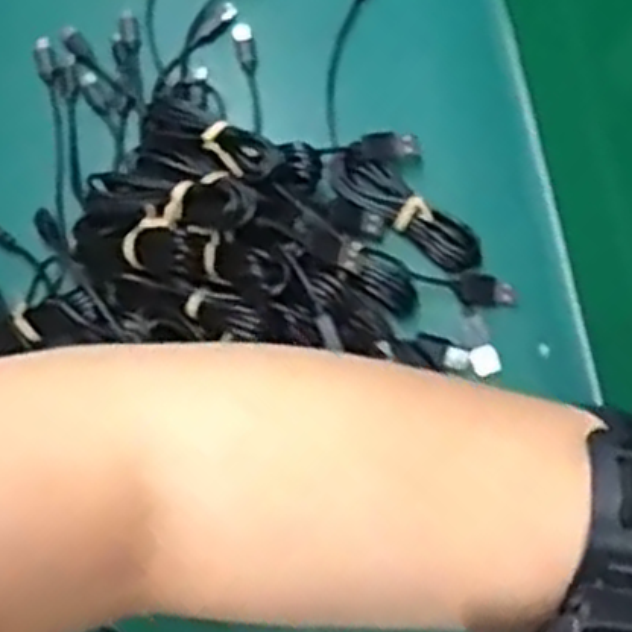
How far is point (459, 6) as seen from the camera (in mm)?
590

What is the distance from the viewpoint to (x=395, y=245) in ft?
1.833

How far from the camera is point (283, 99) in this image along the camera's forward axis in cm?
58.4

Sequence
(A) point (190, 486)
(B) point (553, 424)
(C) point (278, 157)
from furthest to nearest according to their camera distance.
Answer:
(C) point (278, 157)
(B) point (553, 424)
(A) point (190, 486)

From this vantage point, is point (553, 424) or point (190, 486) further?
point (553, 424)

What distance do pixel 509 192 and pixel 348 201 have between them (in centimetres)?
8.8

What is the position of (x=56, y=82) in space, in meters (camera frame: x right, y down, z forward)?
(-0.144, -0.131, 0.592)

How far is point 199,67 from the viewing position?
58.8cm

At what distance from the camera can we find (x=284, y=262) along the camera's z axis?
51.0cm

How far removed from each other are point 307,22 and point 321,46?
0.68 inches

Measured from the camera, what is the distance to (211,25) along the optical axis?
1.946ft

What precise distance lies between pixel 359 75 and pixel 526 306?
0.525ft

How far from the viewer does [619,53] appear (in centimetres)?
61.8

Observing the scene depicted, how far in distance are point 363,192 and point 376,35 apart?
101 millimetres

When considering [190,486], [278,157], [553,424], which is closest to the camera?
[190,486]

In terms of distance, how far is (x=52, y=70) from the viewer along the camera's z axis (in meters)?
0.593

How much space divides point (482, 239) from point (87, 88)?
235 millimetres

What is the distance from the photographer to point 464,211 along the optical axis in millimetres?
565

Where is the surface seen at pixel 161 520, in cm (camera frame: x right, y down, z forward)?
(-3.5, 4.7, 25.3)

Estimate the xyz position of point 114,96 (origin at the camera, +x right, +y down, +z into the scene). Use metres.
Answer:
(-0.113, -0.124, 0.594)

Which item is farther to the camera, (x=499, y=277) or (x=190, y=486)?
(x=499, y=277)

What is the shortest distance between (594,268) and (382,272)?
166 mm
